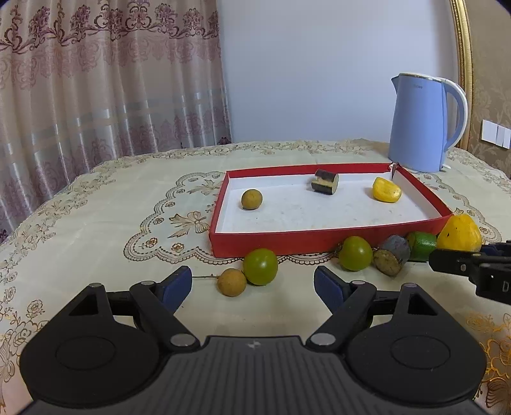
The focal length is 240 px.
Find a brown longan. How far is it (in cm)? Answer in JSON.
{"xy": [251, 199], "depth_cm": 33.6}
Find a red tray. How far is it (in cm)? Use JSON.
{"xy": [271, 243], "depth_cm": 24.8}
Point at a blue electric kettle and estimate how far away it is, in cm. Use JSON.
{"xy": [422, 124], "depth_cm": 41.8}
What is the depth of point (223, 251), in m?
0.257
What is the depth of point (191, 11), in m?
0.911
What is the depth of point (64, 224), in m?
0.354
